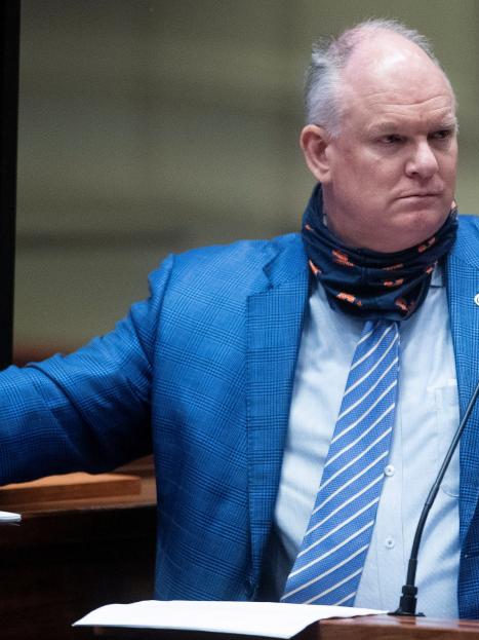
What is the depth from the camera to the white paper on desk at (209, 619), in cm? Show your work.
Opposite edges: (73, 625), (382, 612)
Real span across the view ~ 29.4 cm
Span in pixels = sqrt((382 - 73)**2 + (625 - 612)**2) = 309 px
Focal length ~ 6300 px
Distance from the camera = focal length * real span / span in pixels = 6300 * 29.4 / 309 = 599.4 cm
